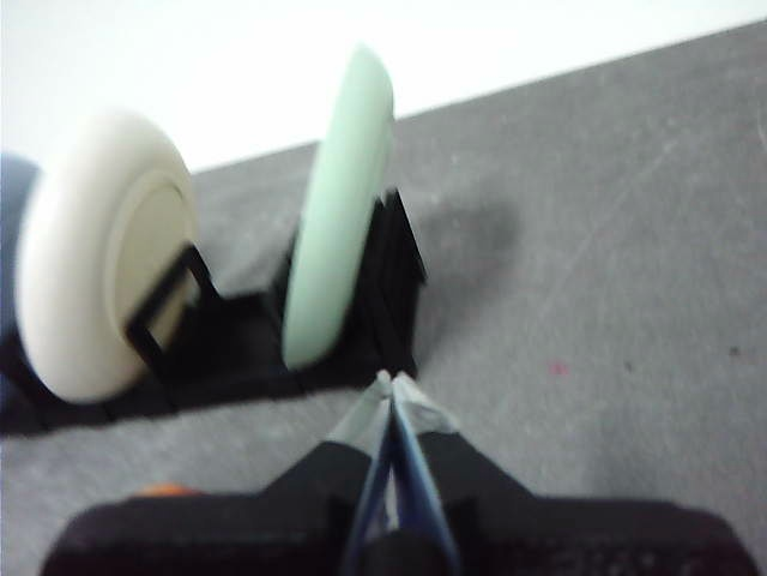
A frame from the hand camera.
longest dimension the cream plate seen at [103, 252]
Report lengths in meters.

0.178 metres

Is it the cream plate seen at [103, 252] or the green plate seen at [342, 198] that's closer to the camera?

The green plate

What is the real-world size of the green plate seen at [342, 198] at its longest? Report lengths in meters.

0.177 metres

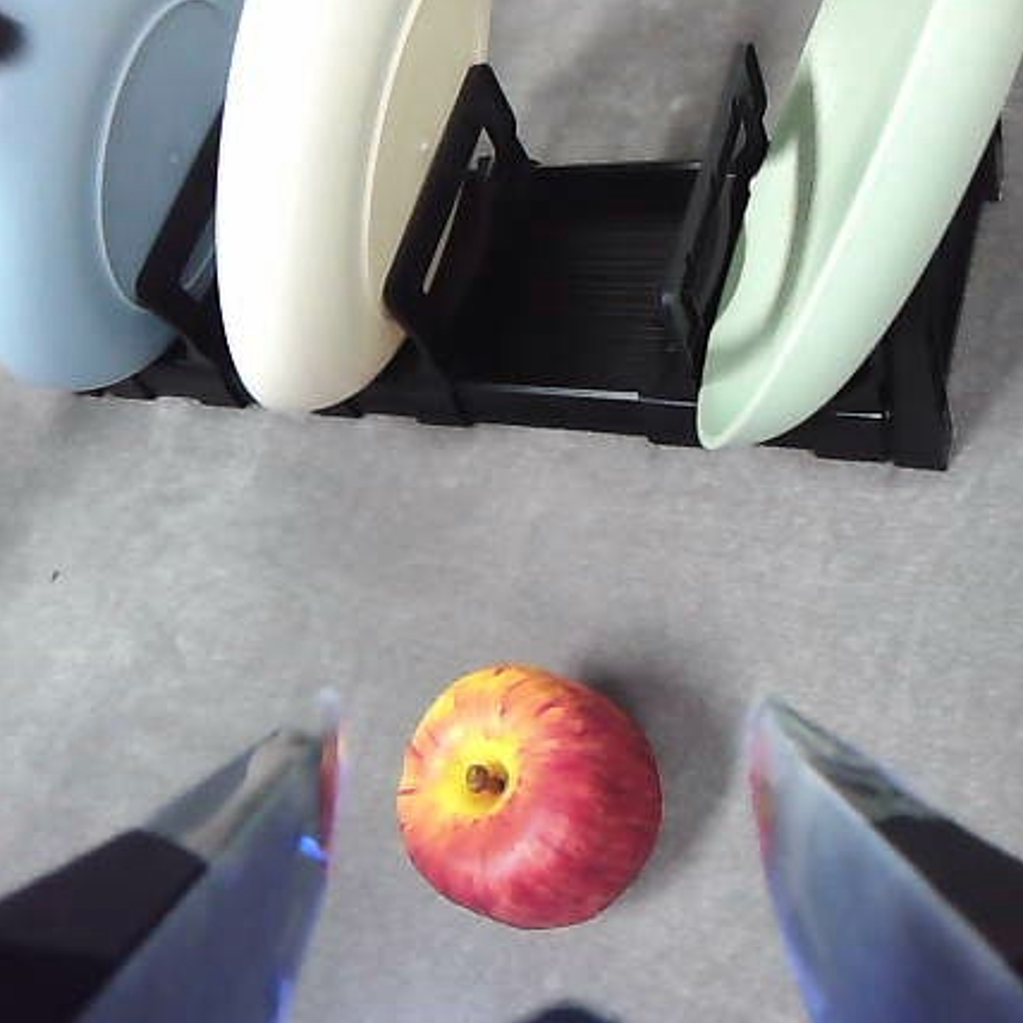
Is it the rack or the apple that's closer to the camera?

The apple

